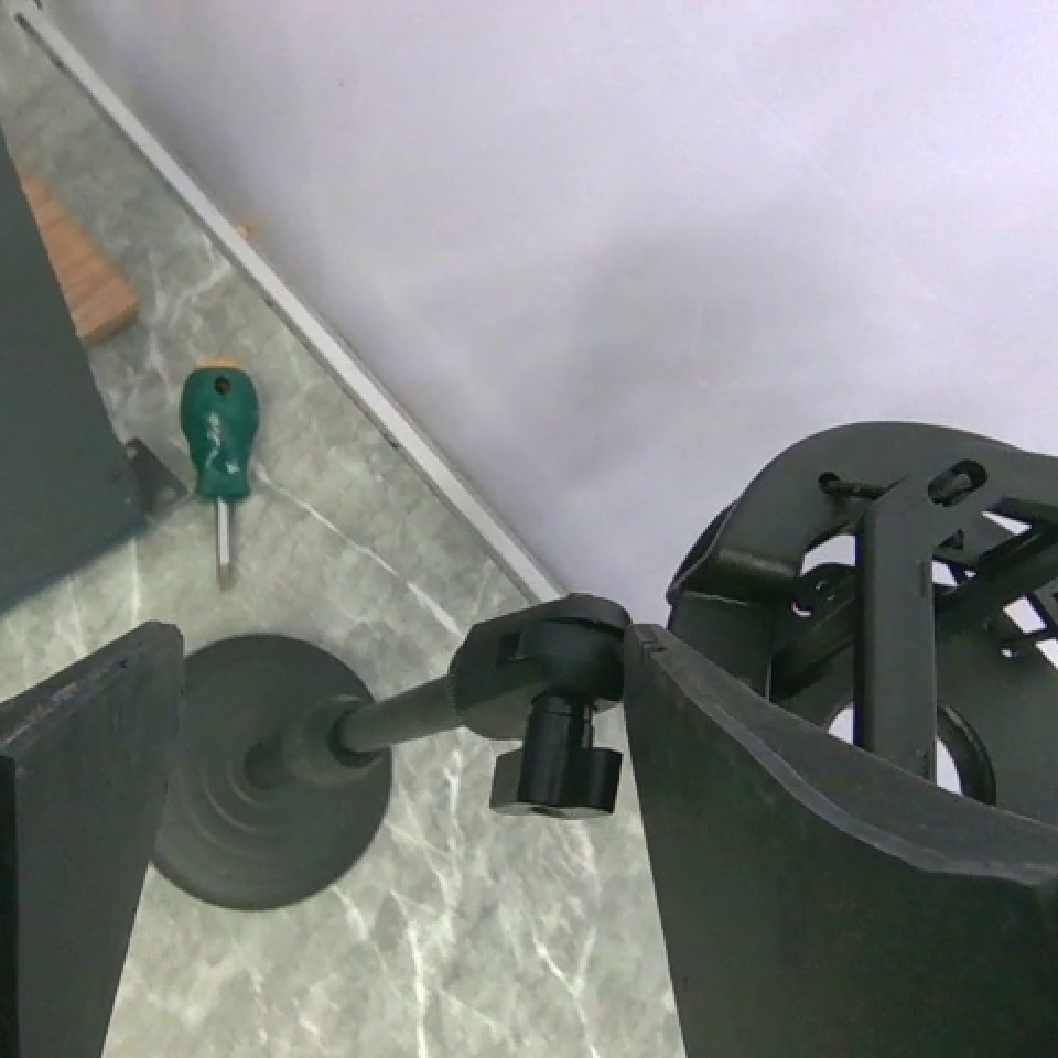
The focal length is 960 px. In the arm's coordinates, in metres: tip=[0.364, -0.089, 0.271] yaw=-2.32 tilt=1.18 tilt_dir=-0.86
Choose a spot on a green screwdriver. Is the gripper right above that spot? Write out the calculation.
Green screwdriver: pixel (219, 441)
Spot straight below the gripper: (251, 750)
Offset right in the image ≈ -0.022 m
Offset up in the image ≈ 0.126 m
Image right, in the arm's axes = (cos(yaw), sin(yaw)) = (cos(-2.32), sin(-2.32)) = (-0.681, -0.732)
Image up, in the arm's axes = (-sin(yaw), cos(yaw)) = (0.732, -0.681)
Move = offset right · image right + offset up · image up = -0.022 · (-0.681, -0.732) + 0.126 · (0.732, -0.681) = (0.107, -0.070) m
New position = tip + move = (0.364, -0.089) + (0.107, -0.070) = (0.471, -0.159) m
Length of the move = √(0.107² + (-0.070)²) = 0.128 m
Lined up (within 0.02 m)? 0.128 ≥ 0.02, so no
